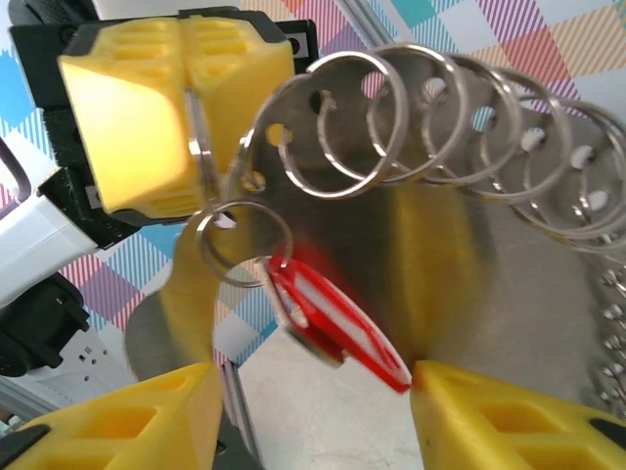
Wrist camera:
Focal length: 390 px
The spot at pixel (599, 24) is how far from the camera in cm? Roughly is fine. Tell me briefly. 49 cm.
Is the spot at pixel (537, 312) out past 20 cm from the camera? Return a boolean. False
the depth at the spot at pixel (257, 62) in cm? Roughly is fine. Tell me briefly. The depth is 8 cm.
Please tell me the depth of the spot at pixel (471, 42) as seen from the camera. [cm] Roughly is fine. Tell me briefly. It's roughly 66 cm from the lens.
